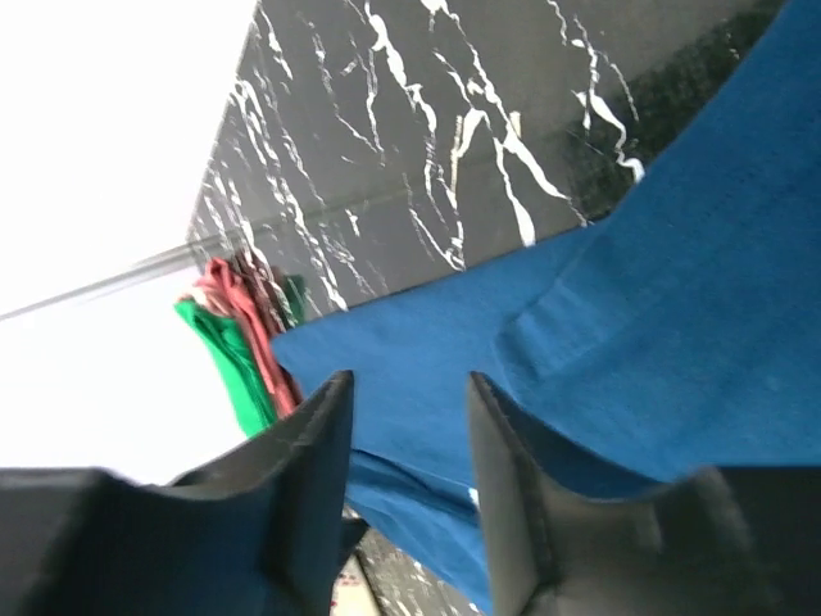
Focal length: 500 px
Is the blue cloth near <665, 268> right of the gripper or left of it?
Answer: Easy: right.
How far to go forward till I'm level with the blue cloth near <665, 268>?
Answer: The blue cloth near <665, 268> is 0.5in ahead.
